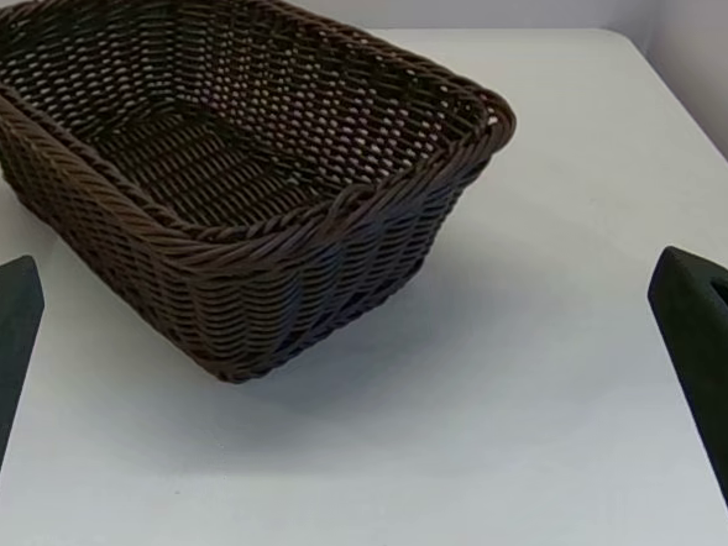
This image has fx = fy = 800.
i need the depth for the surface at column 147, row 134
54 centimeters
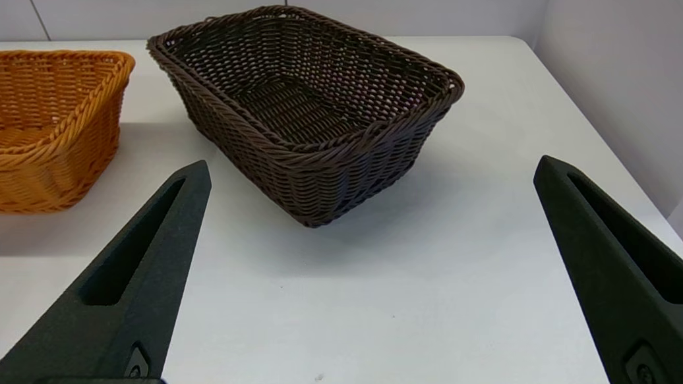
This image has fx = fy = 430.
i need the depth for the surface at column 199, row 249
37 centimeters
